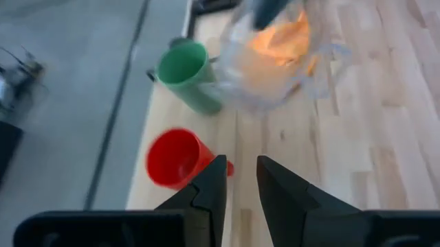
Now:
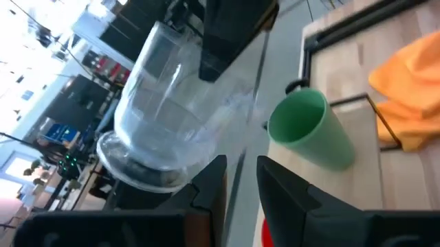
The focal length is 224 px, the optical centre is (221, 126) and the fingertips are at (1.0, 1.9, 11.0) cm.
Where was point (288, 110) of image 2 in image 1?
[174, 58]
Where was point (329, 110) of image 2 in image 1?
[208, 63]
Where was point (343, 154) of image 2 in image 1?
[213, 101]
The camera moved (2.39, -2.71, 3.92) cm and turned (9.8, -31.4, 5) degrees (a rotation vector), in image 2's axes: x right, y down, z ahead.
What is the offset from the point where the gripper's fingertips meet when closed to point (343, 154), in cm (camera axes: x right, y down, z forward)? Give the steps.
Match in image 1: (213, 101)
Lens distortion: small
Without the rotation = (213, 101) rotated by (-9.8, 31.4, -5) degrees = (346, 134)
Parallax in y = 134 - 154 = -20 px
Pixels from centre = 134 - 126 = 8 px
Depth = (focal length · move down - pixels from centre · move ahead) / parallax = (224 · (-2.71) - 8 · 3.92) / (-20) = (-607.04 - 31.36) / (-20) = -638.4 / (-20) = 31.9 cm
Right of the camera = (x - centre x) · depth / focal length = (343 - 221) · 31.9 / 224 = 17.4 cm
Down from the camera = (y - centre y) · depth / focal length = (154 - 126) · 31.9 / 224 = 4.0 cm
Offset = (right, down, depth) - fingertips = (17.4, 4.0, 31.9) - (1.0, 1.9, 11.0) = (16.4, 2.1, 20.9) cm
Between the fingers? no
